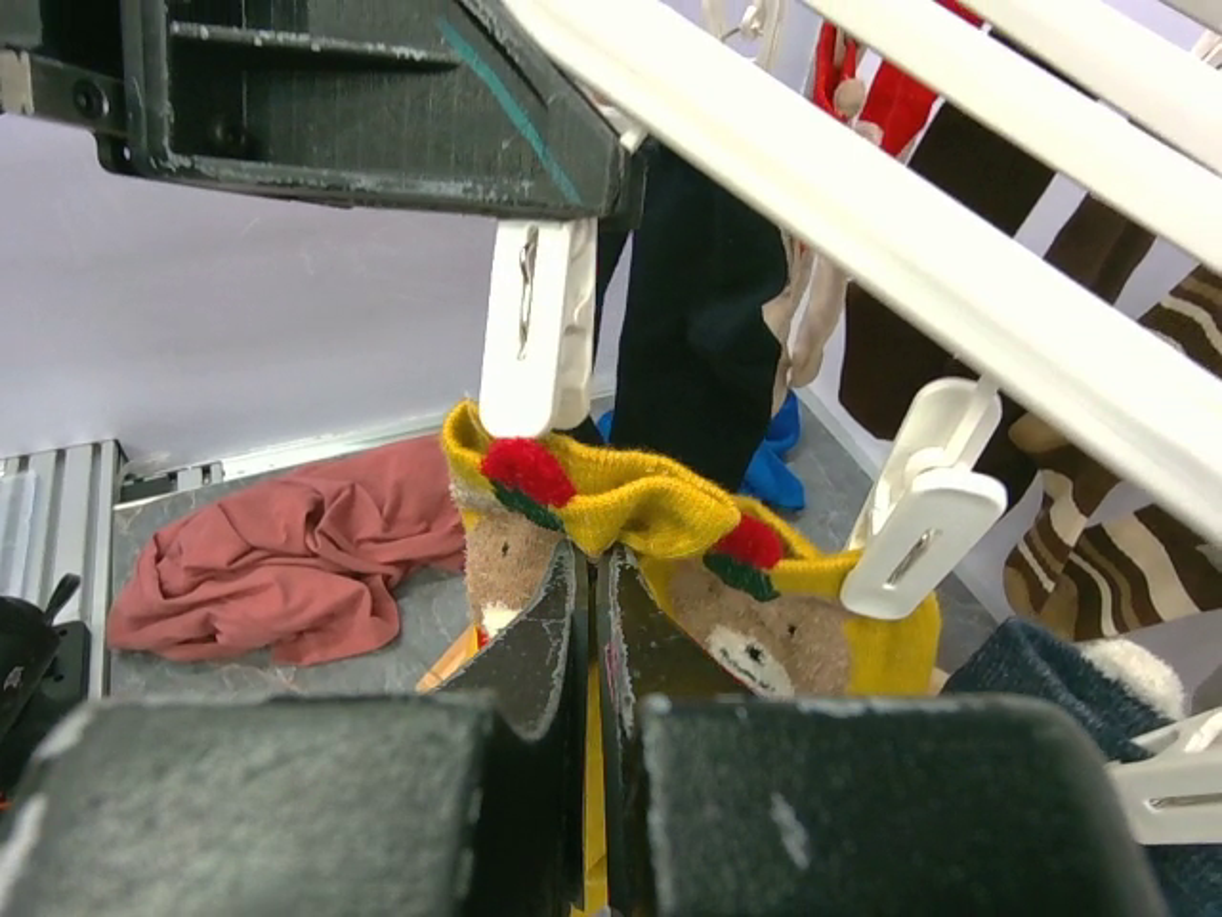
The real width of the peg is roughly 0.8 inches.
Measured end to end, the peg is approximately 1.5 inches.
